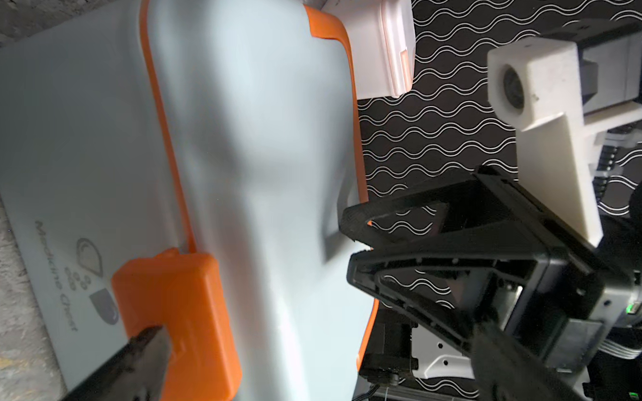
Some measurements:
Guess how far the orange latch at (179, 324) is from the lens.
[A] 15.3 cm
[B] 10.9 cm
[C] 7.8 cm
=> [B] 10.9 cm
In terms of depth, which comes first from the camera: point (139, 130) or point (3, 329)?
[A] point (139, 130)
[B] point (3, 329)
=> [A] point (139, 130)
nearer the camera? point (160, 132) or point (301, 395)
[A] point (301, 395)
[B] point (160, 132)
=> [B] point (160, 132)
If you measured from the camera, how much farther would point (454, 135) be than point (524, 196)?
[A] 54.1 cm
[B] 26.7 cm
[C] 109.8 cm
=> [A] 54.1 cm
